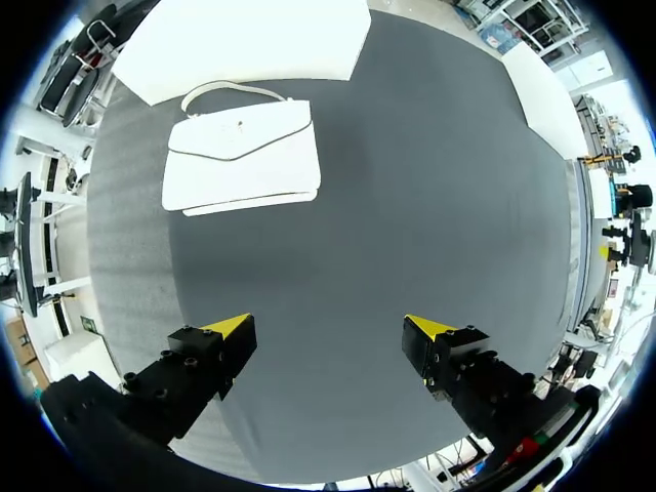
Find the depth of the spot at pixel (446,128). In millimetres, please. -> 324 mm
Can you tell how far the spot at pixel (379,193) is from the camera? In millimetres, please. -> 312 mm
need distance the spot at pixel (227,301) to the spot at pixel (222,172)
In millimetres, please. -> 185 mm
